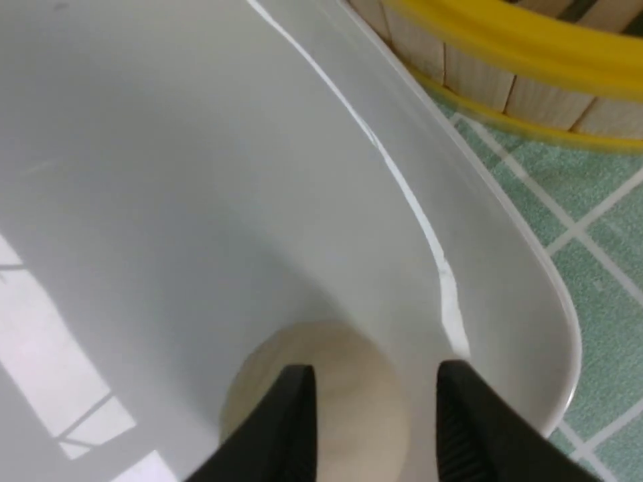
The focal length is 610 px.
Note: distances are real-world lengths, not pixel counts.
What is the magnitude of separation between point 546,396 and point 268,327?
0.083 m

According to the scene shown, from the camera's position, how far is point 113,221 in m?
0.201

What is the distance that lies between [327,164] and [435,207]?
1.42 inches

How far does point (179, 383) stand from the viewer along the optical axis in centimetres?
19.3

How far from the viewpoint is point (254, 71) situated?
0.193 metres

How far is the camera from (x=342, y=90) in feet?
0.609

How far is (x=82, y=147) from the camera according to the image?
205 millimetres

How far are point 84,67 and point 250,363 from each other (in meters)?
0.113

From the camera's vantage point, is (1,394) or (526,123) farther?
(1,394)

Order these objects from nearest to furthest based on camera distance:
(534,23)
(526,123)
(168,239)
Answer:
(534,23) < (526,123) < (168,239)

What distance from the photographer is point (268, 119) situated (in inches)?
7.56

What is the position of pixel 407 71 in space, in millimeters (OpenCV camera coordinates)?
(25, -48, 174)

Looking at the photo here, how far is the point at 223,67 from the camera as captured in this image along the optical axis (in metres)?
0.196

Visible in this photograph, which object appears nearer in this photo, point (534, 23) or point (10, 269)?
point (534, 23)

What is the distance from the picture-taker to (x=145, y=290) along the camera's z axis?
19.7cm

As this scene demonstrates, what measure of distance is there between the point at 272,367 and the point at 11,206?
0.357 feet

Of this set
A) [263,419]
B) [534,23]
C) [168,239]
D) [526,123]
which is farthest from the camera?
[168,239]

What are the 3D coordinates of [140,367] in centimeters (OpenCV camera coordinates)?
(-5.8, 4.1, 19.6)

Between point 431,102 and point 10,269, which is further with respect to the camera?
point 10,269

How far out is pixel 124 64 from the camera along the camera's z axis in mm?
203

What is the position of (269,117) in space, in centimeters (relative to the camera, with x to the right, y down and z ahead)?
(-1.6, -3.9, 19.2)

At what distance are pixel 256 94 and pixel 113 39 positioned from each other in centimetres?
5.4
